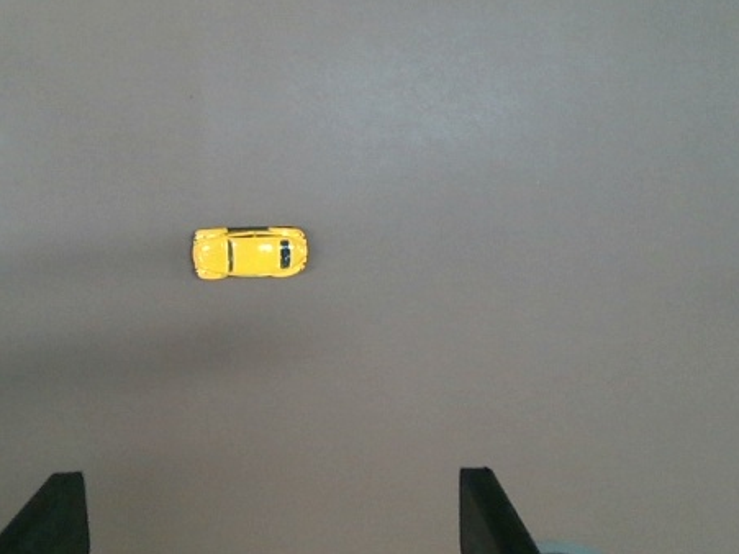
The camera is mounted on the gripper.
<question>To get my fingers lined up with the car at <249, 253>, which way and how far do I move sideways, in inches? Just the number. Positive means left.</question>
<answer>1.8</answer>
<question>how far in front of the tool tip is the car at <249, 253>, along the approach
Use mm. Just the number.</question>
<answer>401</answer>
